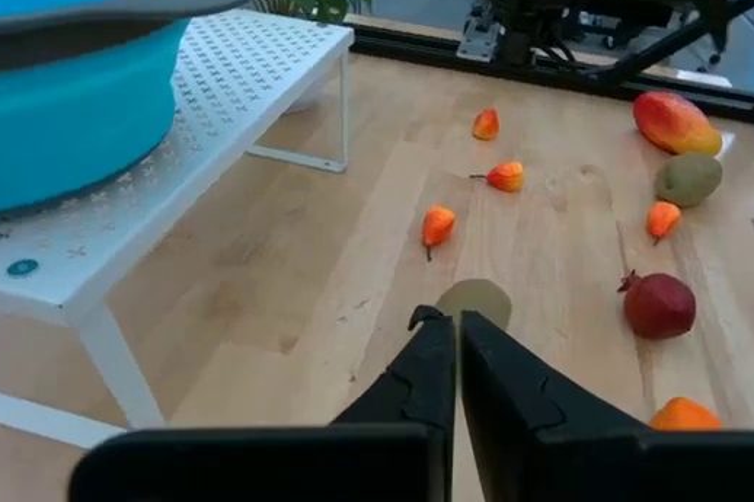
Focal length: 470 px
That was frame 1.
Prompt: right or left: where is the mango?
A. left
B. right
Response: B

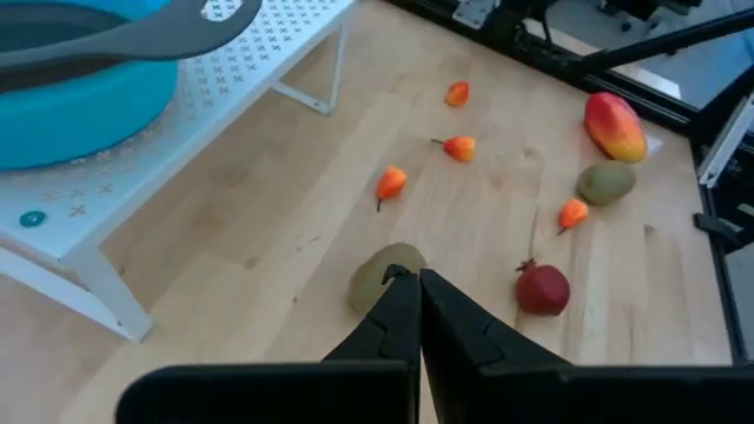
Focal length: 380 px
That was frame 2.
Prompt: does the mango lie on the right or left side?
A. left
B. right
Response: B

